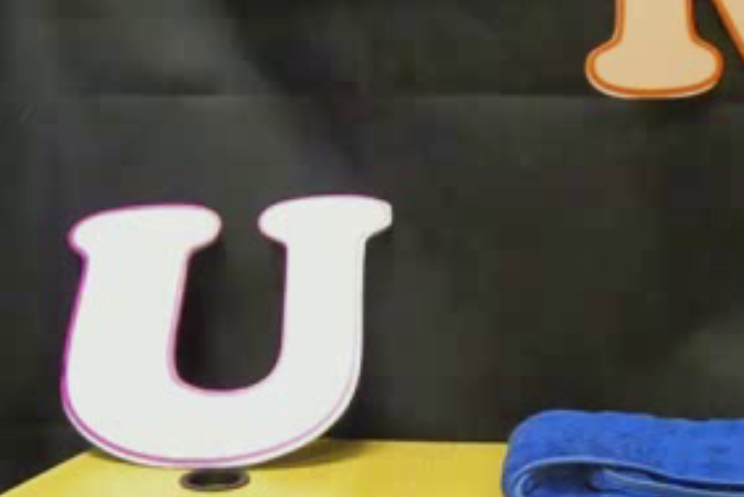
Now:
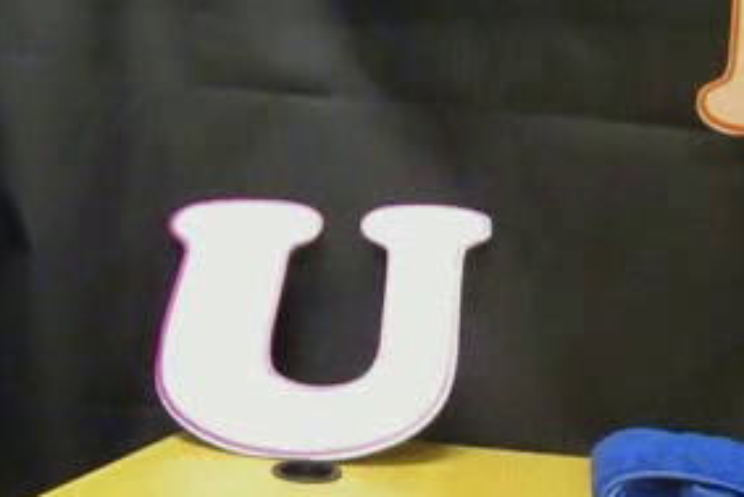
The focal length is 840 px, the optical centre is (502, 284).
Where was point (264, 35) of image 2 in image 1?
[148, 37]
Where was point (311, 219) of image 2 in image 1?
[208, 221]
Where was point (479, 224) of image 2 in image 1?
[378, 212]
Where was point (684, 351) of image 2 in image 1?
[600, 326]
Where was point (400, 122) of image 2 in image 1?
[291, 114]
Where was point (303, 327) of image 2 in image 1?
[206, 331]
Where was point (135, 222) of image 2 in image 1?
[32, 238]
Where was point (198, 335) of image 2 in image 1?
[101, 348]
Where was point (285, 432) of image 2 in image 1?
[193, 440]
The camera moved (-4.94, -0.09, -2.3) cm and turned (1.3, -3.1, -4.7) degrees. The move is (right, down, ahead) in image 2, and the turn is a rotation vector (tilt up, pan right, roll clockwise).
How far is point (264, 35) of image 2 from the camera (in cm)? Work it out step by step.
Match in image 1: (148, 37)
Lens distortion: too large to triangulate
Depth by eye ≈ 84.7 cm
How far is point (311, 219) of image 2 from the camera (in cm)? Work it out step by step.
Match in image 1: (208, 221)
Lens distortion: too large to triangulate
Depth by eye ≈ 85.6 cm
